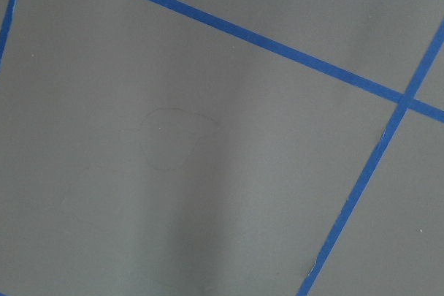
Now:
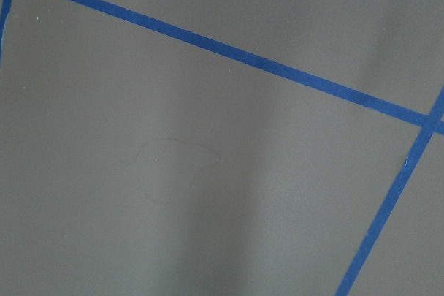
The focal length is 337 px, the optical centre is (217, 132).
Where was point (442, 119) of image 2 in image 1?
[414, 97]
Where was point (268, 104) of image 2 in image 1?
[266, 79]
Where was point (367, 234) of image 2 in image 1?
[348, 199]
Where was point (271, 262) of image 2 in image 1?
[261, 225]
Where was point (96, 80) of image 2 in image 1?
[106, 50]
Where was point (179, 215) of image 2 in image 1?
[178, 182]
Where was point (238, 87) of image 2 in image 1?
[240, 62]
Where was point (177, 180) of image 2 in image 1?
[178, 147]
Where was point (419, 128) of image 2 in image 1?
[395, 104]
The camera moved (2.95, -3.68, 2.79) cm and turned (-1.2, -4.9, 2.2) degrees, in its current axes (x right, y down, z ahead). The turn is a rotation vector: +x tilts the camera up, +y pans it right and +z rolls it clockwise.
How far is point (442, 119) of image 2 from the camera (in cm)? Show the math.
Same point in image 1: (414, 97)
Lens distortion: small
With the camera's turn undone = (414, 97) rotated by (1.2, 4.9, -2.2) degrees = (454, 79)
Shift in y = 79 - 119 = -40 px
Pixels from centre = 79 - 132 = -53 px
Depth = (focal length × move down - pixels from centre × move ahead) / shift = (337 × (-3.68) - (-53) × 2.79) / (-40) = (-1240.16 - (-147.87)) / (-40) = -1092.29 / (-40) = 27.3 cm
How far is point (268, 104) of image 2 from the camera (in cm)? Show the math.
Same point in image 1: (266, 79)
Lens distortion: small
With the camera's turn undone = (266, 79) rotated by (1.2, 4.9, -2.2) degrees = (294, 68)
Shift in y = 68 - 104 = -36 px
Pixels from centre = 68 - 132 = -64 px
Depth = (focal length × move down - pixels from centre × move ahead) / shift = (337 × (-3.68) - (-64) × 2.79) / (-36) = (-1240.16 - (-178.56)) / (-36) = -1061.6 / (-36) = 29.5 cm
